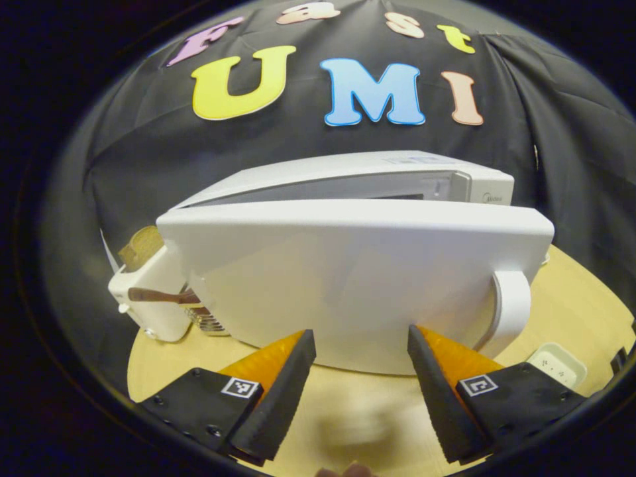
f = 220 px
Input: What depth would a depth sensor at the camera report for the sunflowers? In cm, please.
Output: no sunflowers in this image
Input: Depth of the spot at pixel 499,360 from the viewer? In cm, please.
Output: 17.5 cm
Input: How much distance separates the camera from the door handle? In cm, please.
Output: 7.8 cm
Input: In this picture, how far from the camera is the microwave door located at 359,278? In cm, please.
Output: 12.7 cm
